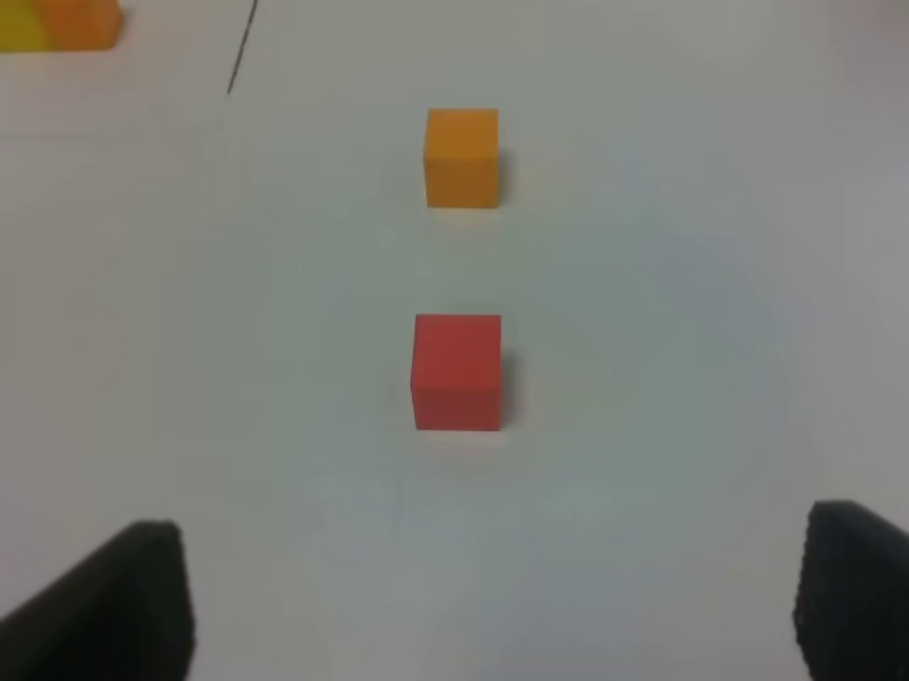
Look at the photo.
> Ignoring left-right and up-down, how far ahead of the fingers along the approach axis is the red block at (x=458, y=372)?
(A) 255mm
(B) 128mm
(A)
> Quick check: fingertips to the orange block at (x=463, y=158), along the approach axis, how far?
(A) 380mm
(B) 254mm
(A)
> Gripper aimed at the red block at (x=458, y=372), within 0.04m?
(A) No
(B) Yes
(A)
